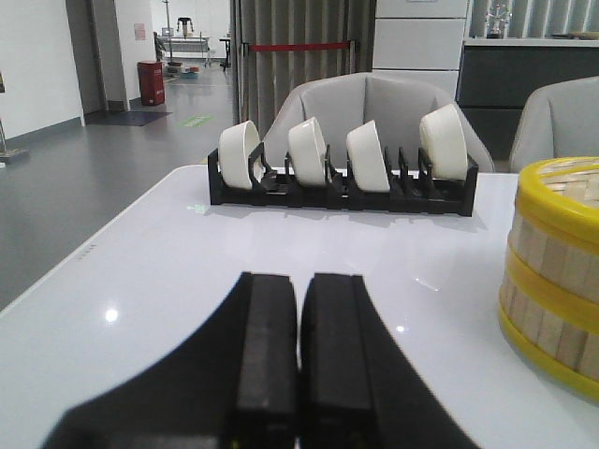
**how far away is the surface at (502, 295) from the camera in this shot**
44.1 centimetres.

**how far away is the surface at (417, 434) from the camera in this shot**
6.6 centimetres.

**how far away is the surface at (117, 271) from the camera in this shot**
53.3 centimetres.

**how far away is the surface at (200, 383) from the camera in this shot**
7.2 centimetres.

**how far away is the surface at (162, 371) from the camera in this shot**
7.3 centimetres.

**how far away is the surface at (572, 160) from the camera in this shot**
43.2 centimetres.

